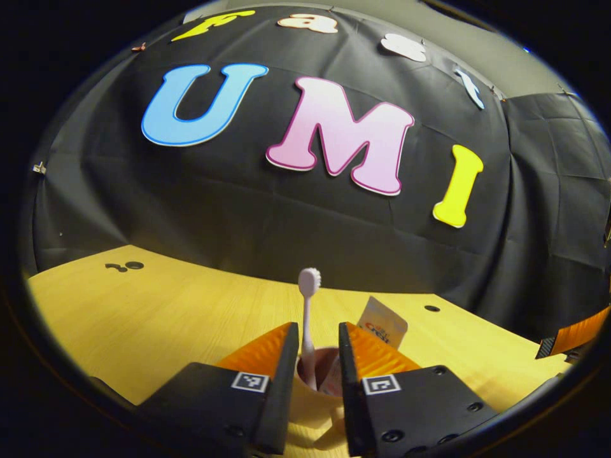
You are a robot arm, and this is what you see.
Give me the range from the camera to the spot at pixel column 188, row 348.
0.187 m

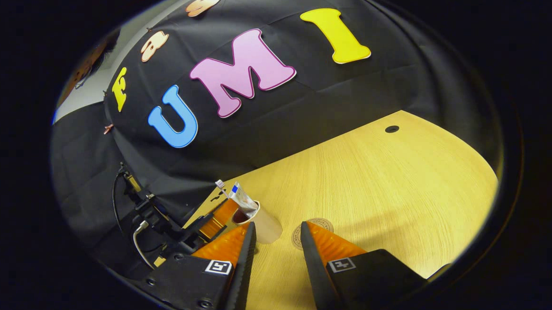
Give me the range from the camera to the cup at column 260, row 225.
0.272 m

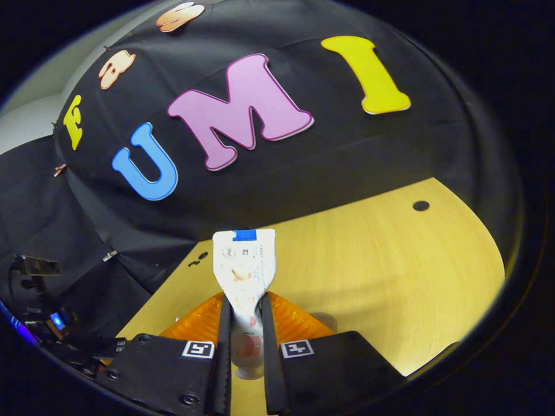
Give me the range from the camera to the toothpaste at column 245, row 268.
0.125 m

